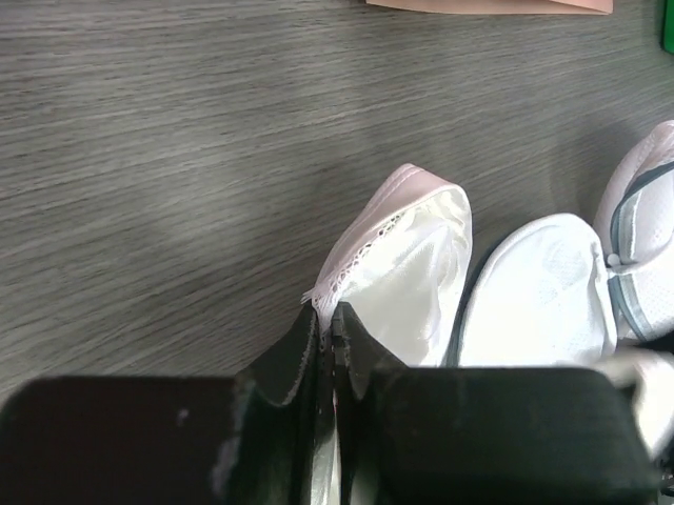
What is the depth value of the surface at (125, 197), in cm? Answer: 14.6 centimeters
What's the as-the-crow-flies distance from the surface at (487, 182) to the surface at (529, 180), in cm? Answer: 4.2 centimeters
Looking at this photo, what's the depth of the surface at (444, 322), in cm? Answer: 18.5 centimeters
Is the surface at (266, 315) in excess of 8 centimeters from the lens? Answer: Yes
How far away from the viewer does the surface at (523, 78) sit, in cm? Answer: 25.6 centimeters
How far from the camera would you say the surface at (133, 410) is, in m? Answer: 0.031 meters
